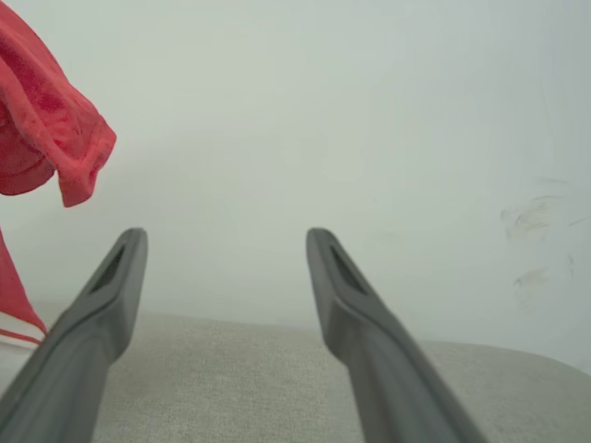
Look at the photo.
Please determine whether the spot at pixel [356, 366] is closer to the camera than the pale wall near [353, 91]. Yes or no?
yes
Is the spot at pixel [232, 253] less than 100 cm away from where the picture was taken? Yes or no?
yes
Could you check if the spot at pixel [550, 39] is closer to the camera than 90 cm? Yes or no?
yes
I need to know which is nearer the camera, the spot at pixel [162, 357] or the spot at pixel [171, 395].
spot at pixel [171, 395]
